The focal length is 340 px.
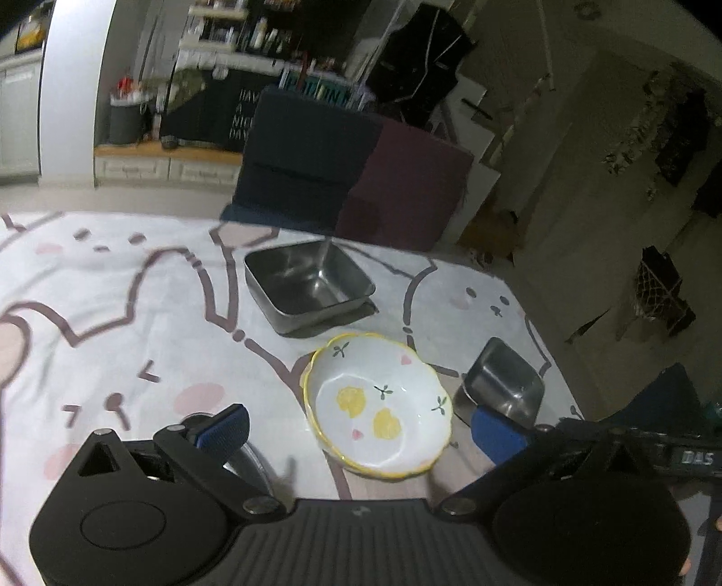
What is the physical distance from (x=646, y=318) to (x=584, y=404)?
765mm

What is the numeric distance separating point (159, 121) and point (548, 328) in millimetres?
2982

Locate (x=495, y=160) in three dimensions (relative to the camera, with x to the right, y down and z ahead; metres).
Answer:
(0.952, -1.188, 2.024)

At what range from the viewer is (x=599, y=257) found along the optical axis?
6.589 feet

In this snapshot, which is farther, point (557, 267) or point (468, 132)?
point (557, 267)

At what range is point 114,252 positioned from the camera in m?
0.328

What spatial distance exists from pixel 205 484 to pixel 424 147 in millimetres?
1917

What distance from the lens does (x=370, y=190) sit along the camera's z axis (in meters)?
1.725

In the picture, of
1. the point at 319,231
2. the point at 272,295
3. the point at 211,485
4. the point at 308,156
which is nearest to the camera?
the point at 211,485

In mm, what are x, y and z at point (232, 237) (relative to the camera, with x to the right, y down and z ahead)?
(-174, -125, 423)

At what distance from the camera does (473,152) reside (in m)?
1.916

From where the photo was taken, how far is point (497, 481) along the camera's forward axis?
0.067 m

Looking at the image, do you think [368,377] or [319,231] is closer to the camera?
[368,377]

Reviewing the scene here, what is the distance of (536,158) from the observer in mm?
2362

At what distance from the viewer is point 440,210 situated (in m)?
2.112

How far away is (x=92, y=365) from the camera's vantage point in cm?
24.0

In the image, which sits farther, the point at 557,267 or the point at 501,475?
the point at 557,267

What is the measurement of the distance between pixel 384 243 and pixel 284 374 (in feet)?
6.154

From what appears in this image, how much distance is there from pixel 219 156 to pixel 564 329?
2.684m

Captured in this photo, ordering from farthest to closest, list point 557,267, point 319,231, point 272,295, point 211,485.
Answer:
point 557,267 → point 319,231 → point 272,295 → point 211,485

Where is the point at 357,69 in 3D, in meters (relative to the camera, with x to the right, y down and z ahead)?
(-0.016, -1.488, 1.505)

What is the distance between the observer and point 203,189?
1.733 metres

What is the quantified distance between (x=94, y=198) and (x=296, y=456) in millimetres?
1995
